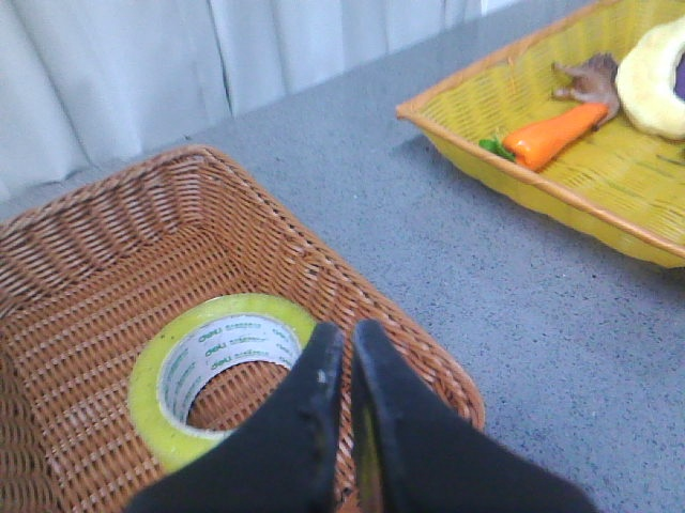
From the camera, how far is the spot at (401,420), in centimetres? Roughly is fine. Approximately 7 cm.
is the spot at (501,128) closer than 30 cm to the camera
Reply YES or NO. NO.
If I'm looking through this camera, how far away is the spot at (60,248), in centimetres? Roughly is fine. Approximately 41 cm.
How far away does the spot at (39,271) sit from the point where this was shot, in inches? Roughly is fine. Approximately 16 in.
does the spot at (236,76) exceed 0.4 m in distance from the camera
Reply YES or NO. YES.
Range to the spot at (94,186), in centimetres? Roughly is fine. Approximately 41 cm.
